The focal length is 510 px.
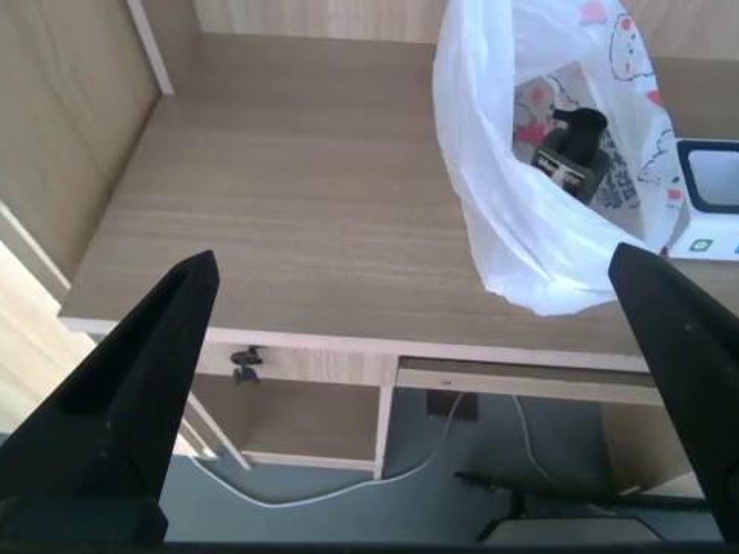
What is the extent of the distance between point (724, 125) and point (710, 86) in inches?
2.99

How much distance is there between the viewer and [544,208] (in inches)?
14.28

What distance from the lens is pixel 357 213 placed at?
0.516 metres

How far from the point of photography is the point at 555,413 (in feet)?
3.605

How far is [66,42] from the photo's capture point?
45.5 cm

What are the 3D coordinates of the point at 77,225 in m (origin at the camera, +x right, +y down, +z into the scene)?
(-0.288, -0.050, 0.498)

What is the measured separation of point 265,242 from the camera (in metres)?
0.491

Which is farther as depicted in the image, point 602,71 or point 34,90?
point 602,71

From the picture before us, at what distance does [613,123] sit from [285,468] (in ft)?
2.763

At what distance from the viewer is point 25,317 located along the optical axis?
20.87 inches

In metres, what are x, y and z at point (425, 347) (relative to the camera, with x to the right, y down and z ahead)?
(0.045, 0.060, 0.438)

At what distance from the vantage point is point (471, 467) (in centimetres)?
102.5

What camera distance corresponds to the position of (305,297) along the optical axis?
456 mm

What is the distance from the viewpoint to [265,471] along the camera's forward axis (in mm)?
1007

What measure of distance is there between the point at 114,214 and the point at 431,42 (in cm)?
45.1

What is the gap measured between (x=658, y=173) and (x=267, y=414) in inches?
30.59

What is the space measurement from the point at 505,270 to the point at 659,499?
2.562ft

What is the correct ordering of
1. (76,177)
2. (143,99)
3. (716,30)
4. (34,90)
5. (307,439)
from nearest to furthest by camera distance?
1. (34,90)
2. (76,177)
3. (143,99)
4. (716,30)
5. (307,439)

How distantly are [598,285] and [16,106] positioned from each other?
0.474 metres

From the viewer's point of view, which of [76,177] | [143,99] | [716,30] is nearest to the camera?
[76,177]

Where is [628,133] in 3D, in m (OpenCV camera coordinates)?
(0.228, -0.127, 0.463)

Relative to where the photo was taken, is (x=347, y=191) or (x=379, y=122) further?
(x=379, y=122)
